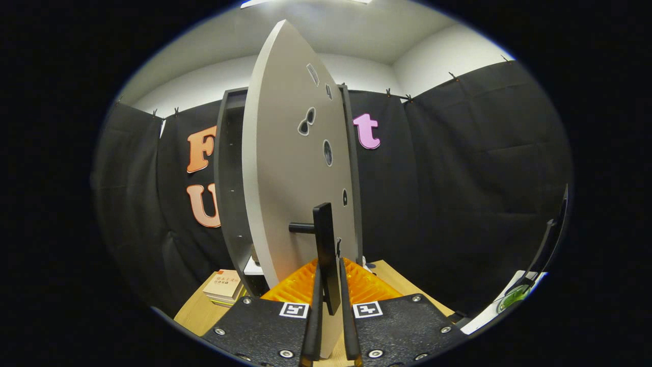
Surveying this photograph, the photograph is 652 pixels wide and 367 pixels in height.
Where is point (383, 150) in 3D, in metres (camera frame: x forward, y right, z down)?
(0.938, 0.315, -0.271)

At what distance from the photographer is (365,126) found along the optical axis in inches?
36.17

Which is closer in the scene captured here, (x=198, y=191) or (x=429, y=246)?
(x=198, y=191)

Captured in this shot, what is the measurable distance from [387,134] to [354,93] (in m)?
0.385

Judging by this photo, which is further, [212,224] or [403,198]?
[403,198]

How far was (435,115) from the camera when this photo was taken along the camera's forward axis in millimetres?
796

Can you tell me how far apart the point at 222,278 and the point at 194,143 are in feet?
2.852

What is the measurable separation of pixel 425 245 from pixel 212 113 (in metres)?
1.723

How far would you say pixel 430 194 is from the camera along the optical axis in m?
0.928

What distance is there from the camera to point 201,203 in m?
0.743

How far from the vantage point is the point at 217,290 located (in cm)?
43.6

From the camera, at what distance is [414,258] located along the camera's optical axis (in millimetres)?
988

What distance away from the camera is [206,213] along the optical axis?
74.8 centimetres

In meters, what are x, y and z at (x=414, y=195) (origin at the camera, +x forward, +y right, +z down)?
(0.977, 0.538, 0.042)

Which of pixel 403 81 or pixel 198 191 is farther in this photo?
pixel 403 81

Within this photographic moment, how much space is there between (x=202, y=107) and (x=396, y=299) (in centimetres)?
129.1

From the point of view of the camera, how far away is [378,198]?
93.4 cm

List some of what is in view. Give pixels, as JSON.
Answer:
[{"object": "shoe cabinet door", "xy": [293, 168]}, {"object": "short horizontal post", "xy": [302, 227]}, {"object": "dark slanted stand", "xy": [547, 244]}, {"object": "black door handle", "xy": [326, 250]}, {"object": "wooden table", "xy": [196, 313]}]
